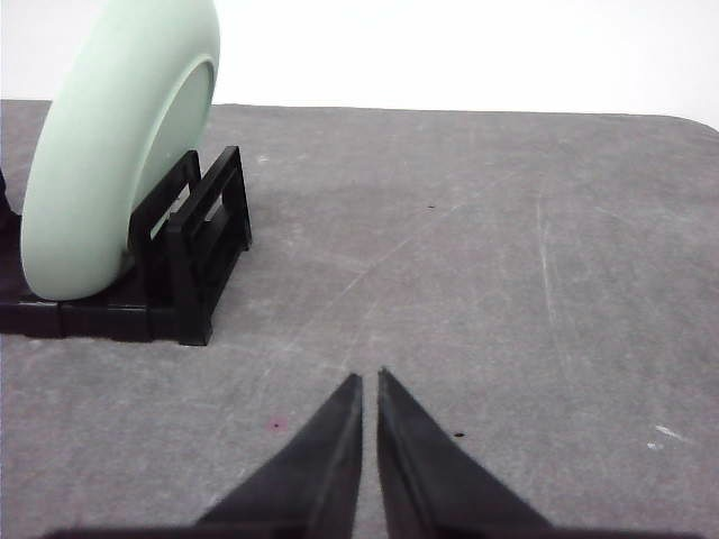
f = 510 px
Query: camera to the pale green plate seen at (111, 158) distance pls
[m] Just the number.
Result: 0.221
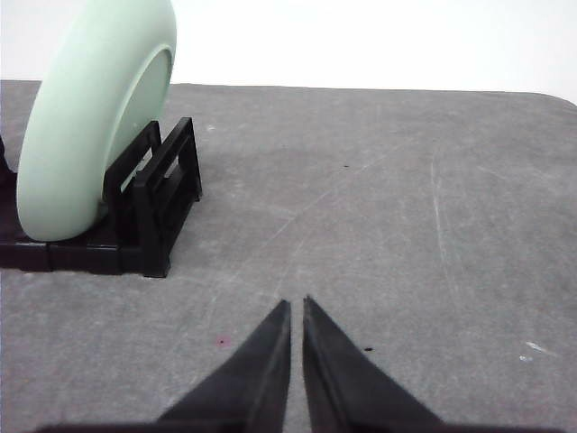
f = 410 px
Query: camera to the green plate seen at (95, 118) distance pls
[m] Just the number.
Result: 0.221
